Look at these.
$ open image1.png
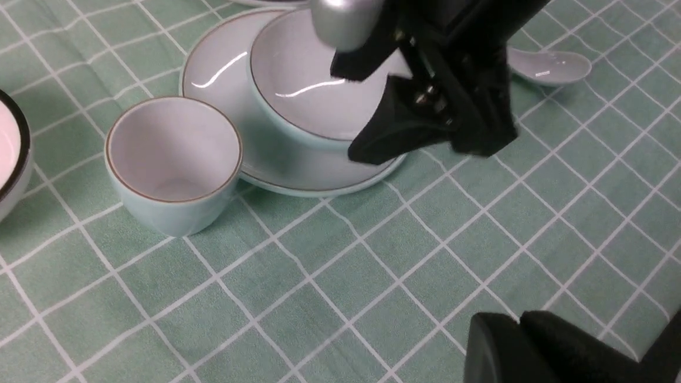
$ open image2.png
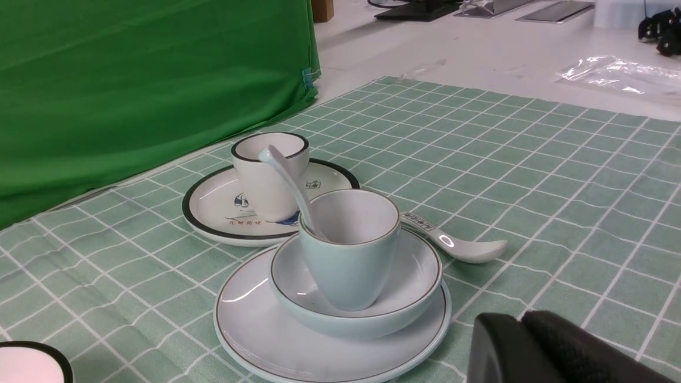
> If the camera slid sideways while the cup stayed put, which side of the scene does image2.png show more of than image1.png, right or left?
Left
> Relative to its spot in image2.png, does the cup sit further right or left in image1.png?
Left
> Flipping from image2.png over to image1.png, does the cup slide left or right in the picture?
Left
